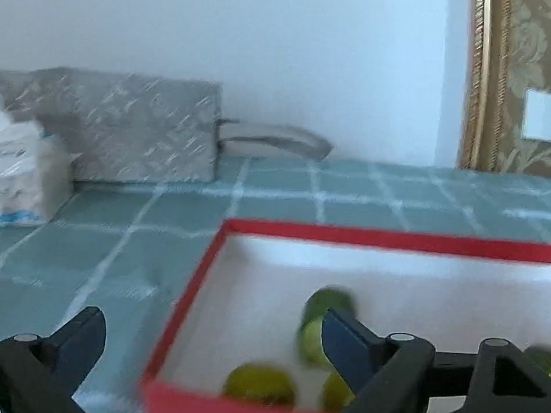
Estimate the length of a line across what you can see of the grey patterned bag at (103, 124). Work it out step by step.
Real span ≈ 12.7 cm
Opposite edges: (100, 180), (107, 73)
Apparent span = sqrt((107 - 100)^2 + (180 - 73)^2) = 107 px
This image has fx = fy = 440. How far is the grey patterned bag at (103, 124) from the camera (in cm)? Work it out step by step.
Depth = focal length * real span / apparent span = 440 * 12.7 / 107 = 52.2 cm
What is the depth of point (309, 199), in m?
0.473
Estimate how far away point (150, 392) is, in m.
0.180
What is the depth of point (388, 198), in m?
0.482
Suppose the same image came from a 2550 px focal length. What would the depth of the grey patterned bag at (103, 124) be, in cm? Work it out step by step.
Depth = focal length * real span / apparent span = 2550 * 12.7 / 107 = 302.7 cm
